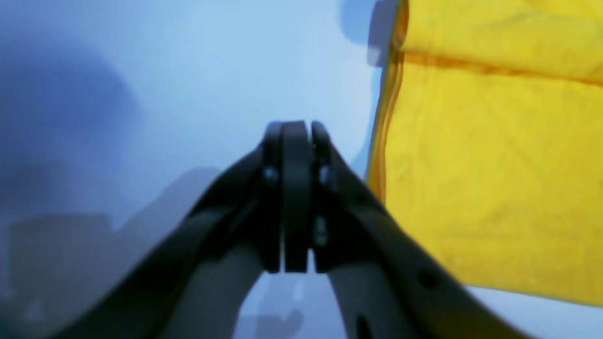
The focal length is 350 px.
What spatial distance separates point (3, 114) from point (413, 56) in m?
0.229

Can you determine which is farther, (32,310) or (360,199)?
(32,310)

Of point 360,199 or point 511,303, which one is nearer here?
point 360,199

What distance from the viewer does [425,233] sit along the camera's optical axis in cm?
19.8

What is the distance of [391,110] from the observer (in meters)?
0.196

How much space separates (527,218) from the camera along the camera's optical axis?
0.203m

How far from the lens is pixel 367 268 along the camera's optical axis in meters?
0.076

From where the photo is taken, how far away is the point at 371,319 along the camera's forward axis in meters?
0.076

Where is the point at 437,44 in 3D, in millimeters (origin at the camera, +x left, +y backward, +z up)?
(-69, -179, 63)

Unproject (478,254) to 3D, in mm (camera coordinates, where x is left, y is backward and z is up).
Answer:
(-100, -201, -48)

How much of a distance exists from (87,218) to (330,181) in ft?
0.534

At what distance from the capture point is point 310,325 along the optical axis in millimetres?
199

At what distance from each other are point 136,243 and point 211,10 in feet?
0.445

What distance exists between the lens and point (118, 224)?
0.634ft

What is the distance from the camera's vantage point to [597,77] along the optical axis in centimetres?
19.8

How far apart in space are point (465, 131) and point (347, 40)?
0.084 m

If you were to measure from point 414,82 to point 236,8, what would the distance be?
107 millimetres

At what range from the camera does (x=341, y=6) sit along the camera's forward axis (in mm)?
195

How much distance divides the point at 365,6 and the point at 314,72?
0.046m

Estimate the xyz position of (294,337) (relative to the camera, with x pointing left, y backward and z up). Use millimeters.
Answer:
(4, -198, -94)
